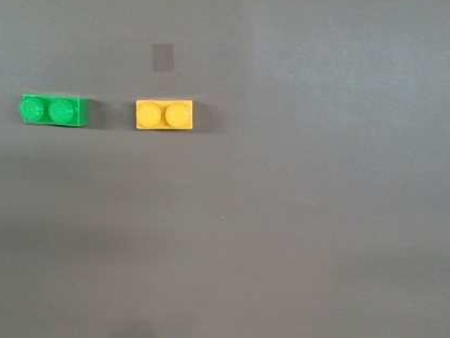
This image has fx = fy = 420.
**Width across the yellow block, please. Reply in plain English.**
In reality, the yellow block is 0.030 meters wide.

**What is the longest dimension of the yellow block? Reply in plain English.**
The overall length of the yellow block works out to 0.060 meters.

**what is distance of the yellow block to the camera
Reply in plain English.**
The z-distance from the camera to the yellow block is 0.443 meters.

